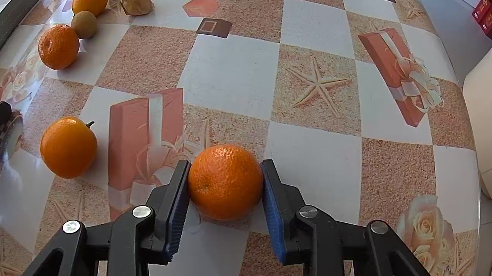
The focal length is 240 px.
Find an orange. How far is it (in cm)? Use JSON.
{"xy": [225, 182], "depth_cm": 9.6}
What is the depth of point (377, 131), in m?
0.14
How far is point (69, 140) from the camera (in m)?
0.11
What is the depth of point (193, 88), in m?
0.15
